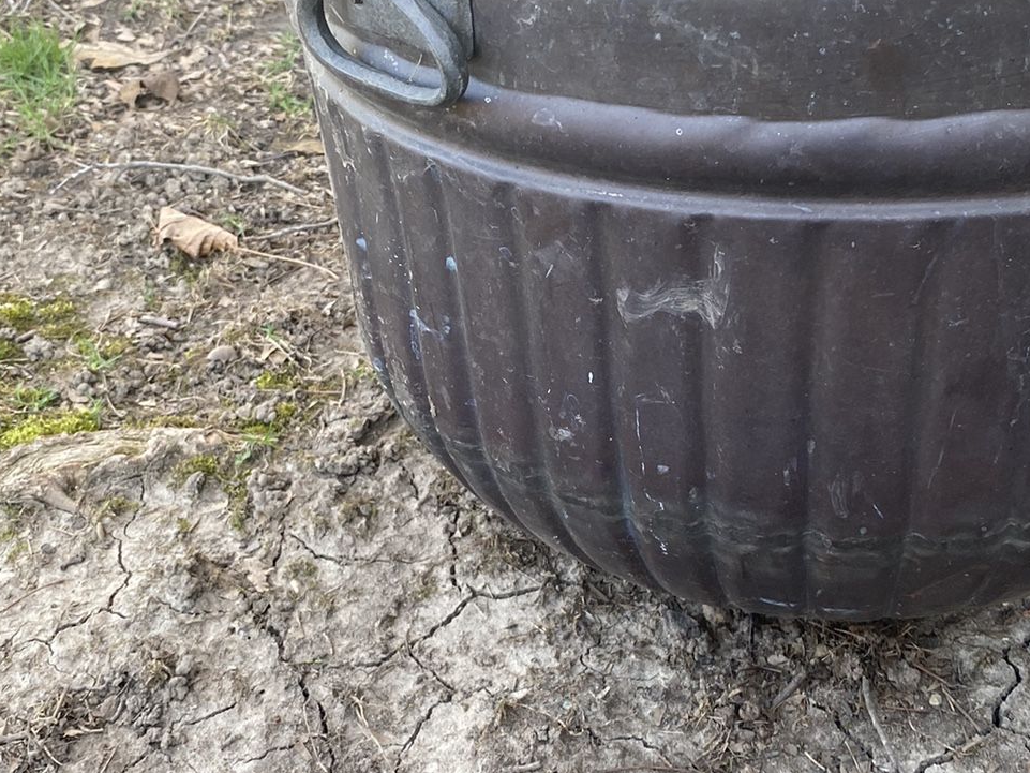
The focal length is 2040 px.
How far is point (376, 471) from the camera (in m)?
0.994
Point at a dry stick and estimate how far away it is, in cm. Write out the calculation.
Position in the image: (188, 169)
Opposite edges: (65, 174), (315, 190)
Apparent span = sqrt((315 - 65)^2 + (190 - 174)^2) = 251 px
Actual span: about 15.8 cm
Distance from the camera = focal length * actual span / apparent span = 2040 * 15.8 / 251 = 128.4 cm
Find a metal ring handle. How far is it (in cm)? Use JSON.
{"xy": [405, 3], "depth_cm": 63.8}
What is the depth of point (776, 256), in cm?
64.5
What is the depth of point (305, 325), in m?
1.116
